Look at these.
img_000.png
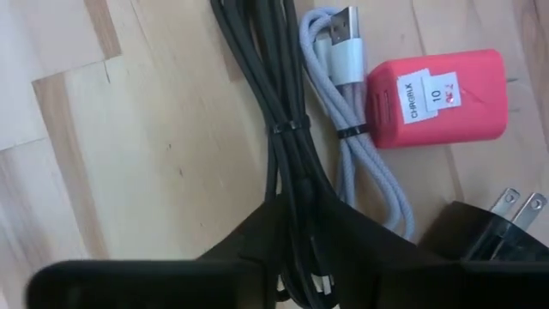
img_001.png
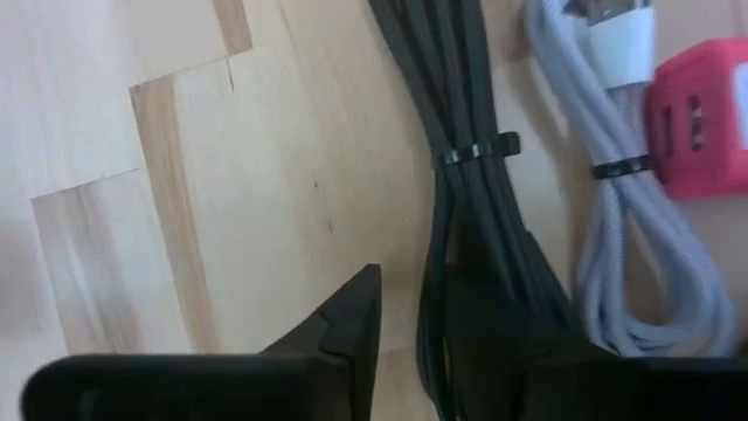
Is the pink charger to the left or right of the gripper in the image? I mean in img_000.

Right.

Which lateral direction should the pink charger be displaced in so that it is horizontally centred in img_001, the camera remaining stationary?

Left.

